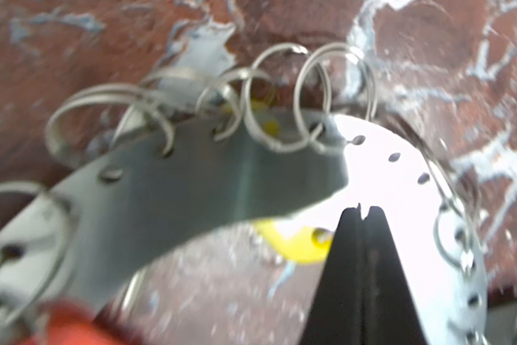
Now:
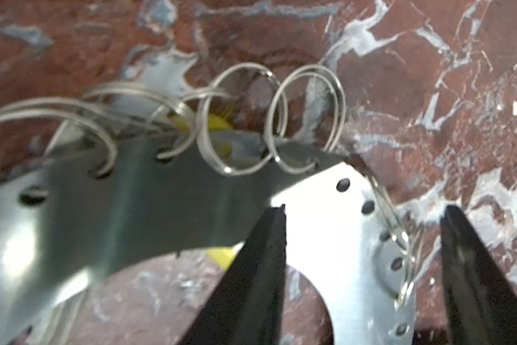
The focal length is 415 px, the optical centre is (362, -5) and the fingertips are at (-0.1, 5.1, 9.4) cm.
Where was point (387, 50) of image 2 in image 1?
[425, 1]
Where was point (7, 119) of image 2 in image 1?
[79, 104]
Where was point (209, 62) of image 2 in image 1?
[246, 30]
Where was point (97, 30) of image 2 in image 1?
[140, 11]
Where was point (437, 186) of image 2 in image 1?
[500, 136]
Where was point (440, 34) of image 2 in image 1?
out of view
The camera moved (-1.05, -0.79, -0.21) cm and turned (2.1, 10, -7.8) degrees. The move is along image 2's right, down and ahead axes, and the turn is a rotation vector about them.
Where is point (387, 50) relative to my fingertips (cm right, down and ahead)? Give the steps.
Match in image 1: (425, 1)
Lens distortion: small
Without the rotation = (425, 1) rotated by (-2.1, -10, 7.8) degrees = (350, 20)
Shift in x = 350 - 387 = -37 px
Pixels from centre = 350 - 362 = -12 px
Depth = (focal length · move right - pixels from centre · move ahead) / shift = (415 · (-1.05) - (-12) · (-0.21)) / (-37) = (-435.75 - 2.52) / (-37) = -438.27 / (-37) = 11.8 cm
Right of the camera = (x - centre x) · depth / focal length = (387 - 362) · 11.8 / 415 = 0.7 cm
Down from the camera = (y - centre y) · depth / focal length = (50 - (-5)) · 11.8 / 415 = 1.6 cm
From the fingertips = (right, down, depth) - fingertips = (0.7, 1.6, 11.8) - (-0.1, 5.1, 9.4) = (0.8, -3.5, 2.4) cm
If I closed now, would that point be between the fingertips? no
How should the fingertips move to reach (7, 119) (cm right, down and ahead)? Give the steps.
Match in image 1: (79, 104)
Lens distortion: small
Without the rotation = (79, 104) rotated by (-2.1, -10, 7.8) degrees = (-63, 87)
Shift in x = -63 - 7 = -70 px
Pixels from centre = -63 - 362 = -425 px
Depth = (focal length · move right - pixels from centre · move ahead) / shift = (415 · (-1.05) - (-425) · (-0.21)) / (-70) = (-435.75 - 89.25) / (-70) = -525 / (-70) = 7.5 cm
Right of the camera = (x - centre x) · depth / focal length = (7 - 362) · 7.5 / 415 = -6.4 cm
Down from the camera = (y - centre y) · depth / focal length = (119 - (-5)) · 7.5 / 415 = 2.2 cm
From the fingertips = (right, down, depth) - fingertips = (-6.4, 2.2, 7.5) - (-0.1, 5.1, 9.4) = (-6.3, -2.9, -1.9) cm
If I closed now, would that point be between the fingertips? no
